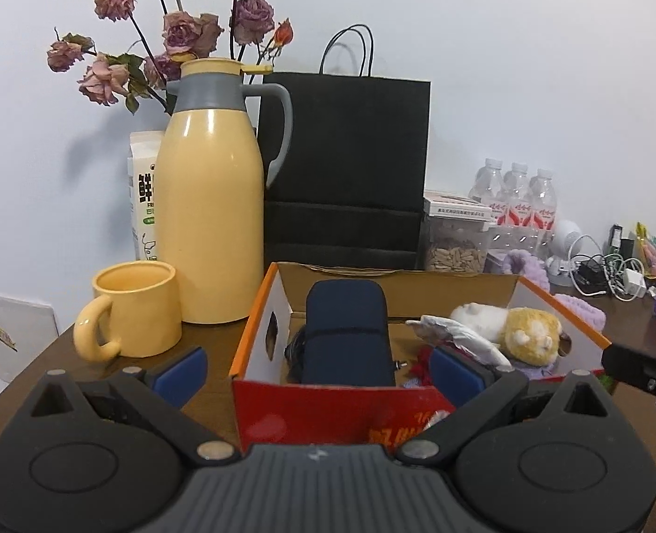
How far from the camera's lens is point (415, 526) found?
40 mm

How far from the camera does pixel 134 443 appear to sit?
0.054 meters

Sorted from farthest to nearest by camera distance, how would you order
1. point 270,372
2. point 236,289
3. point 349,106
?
point 349,106
point 236,289
point 270,372

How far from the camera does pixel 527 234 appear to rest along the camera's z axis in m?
0.597

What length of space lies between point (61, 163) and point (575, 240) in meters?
1.091

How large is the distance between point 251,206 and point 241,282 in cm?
9.0

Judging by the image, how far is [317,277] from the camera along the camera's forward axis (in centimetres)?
41.5

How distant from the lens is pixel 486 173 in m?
0.591

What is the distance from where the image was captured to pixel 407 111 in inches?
18.30

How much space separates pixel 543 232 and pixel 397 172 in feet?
1.144

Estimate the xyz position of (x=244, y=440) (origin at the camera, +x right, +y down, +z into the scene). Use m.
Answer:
(-0.057, 0.120, 0.215)

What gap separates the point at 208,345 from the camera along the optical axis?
0.358 metres

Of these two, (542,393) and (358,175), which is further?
(358,175)

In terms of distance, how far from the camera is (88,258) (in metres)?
0.641

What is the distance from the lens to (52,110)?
53.1cm

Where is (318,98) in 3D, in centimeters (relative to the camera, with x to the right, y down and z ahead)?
(-1.3, -24.7, 47.3)

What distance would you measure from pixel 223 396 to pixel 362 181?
35.6cm

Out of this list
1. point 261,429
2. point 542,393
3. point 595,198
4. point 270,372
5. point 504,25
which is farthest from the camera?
point 595,198

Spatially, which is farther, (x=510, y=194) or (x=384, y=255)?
(x=510, y=194)

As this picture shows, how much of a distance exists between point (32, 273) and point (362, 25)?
0.936 metres

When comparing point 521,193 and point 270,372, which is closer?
point 270,372

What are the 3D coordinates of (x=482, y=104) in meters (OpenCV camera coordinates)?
(0.297, -0.306, 0.569)

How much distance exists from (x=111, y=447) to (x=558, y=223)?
2.560ft
